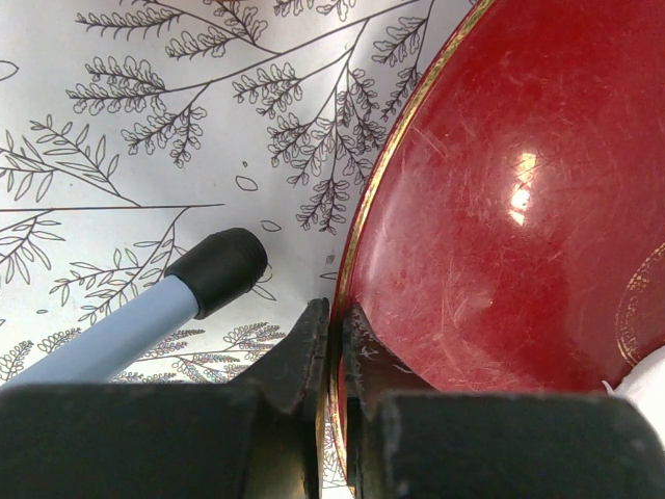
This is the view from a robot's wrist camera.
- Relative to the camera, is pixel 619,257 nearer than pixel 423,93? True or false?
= False.
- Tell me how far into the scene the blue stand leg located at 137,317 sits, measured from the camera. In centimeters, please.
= 10.8
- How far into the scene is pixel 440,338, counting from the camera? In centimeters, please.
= 15.9
